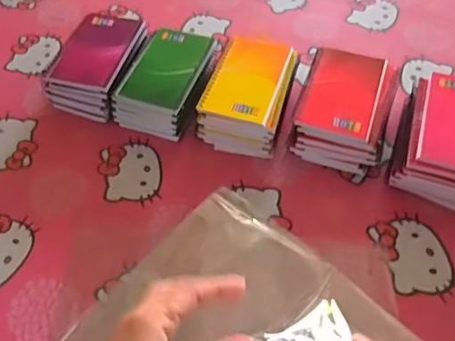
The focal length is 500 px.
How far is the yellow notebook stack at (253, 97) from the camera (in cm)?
62.8
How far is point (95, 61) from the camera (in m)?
0.647
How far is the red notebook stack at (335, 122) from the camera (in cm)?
60.8
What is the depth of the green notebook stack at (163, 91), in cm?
64.7
